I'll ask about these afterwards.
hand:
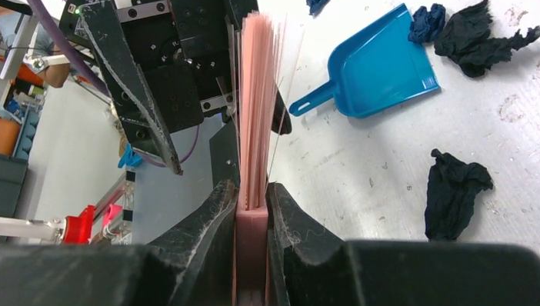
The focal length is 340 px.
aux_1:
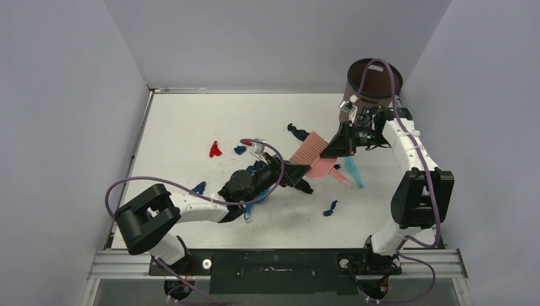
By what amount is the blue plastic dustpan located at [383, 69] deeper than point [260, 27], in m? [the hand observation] About 0.31 meters further away.
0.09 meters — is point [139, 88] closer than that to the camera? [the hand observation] no
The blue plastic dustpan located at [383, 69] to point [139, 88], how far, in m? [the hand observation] Estimated: 0.31 meters.
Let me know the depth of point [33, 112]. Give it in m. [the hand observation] About 2.69 meters.
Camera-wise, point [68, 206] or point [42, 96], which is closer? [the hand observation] Closer: point [68, 206]
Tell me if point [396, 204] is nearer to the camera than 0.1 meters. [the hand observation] no
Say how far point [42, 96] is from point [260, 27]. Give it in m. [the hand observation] My estimate is 3.45 meters.
